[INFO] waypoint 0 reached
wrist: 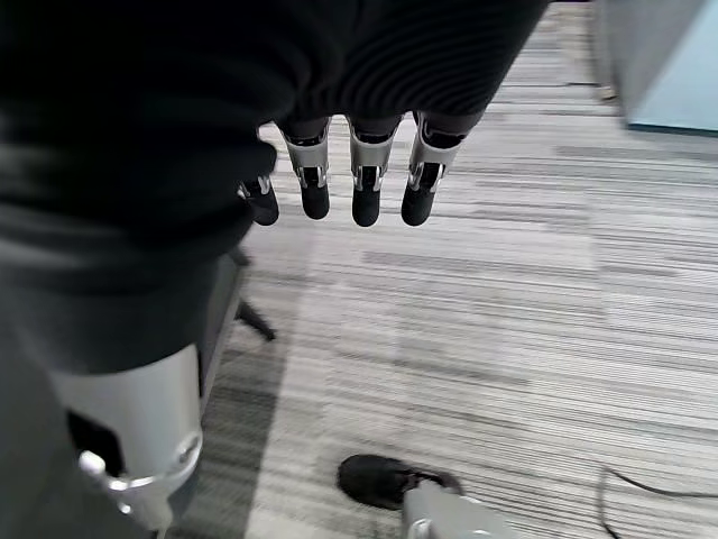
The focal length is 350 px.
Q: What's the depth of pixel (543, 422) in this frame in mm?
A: 564
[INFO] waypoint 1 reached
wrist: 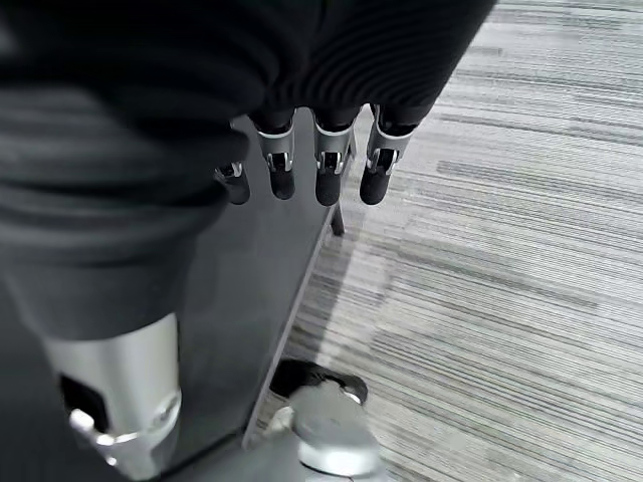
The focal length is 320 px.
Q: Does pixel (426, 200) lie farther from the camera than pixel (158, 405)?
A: Yes.
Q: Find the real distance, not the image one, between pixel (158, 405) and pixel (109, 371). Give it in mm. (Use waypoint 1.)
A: 19
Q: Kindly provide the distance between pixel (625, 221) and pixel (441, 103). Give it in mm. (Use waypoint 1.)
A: 405
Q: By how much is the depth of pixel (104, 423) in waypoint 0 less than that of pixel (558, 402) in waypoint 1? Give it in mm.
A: 432
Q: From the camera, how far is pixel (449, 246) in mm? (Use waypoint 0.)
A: 723
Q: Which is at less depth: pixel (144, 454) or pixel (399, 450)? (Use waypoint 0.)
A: pixel (144, 454)
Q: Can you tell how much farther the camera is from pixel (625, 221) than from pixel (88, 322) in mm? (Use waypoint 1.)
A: 495
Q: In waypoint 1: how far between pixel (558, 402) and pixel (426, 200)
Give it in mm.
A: 401
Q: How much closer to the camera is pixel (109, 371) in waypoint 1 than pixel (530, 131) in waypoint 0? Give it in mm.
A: 760
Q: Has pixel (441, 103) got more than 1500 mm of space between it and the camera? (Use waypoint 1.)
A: No.
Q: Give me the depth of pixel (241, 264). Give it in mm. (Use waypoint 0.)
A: 461
